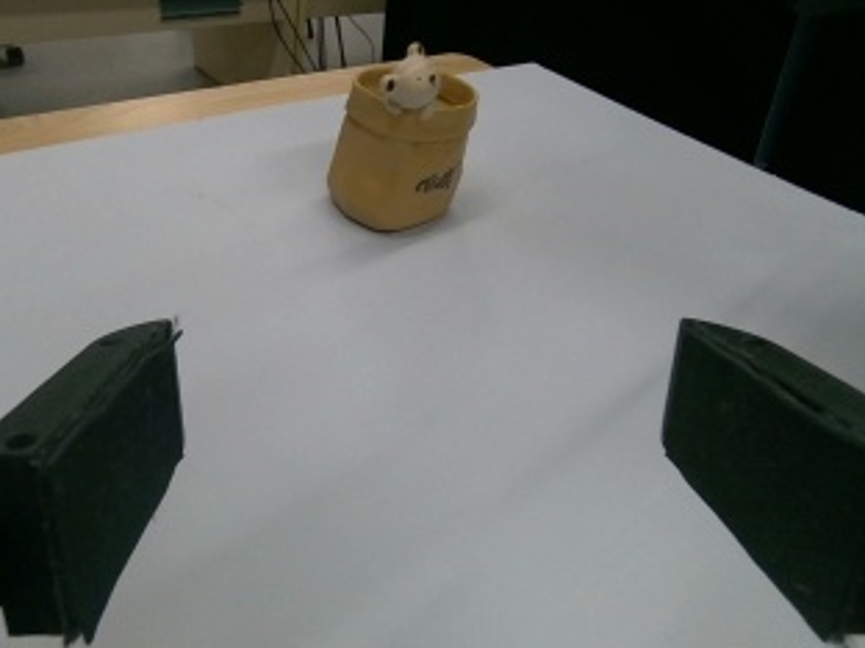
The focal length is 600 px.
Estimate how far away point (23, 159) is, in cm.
37.6
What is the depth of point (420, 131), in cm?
32.6
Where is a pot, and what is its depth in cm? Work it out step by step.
Position in the image: (403, 150)
Endpoints: (380, 232), (424, 57)
Apparent span = √((424 - 380)² + (232 - 57)²) = 180 px
Physical span ≈ 9.9 cm
Distance = focal length · physical span / apparent span = 600 · 9.9 / 180 = 33.0 cm
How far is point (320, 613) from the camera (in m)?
0.194
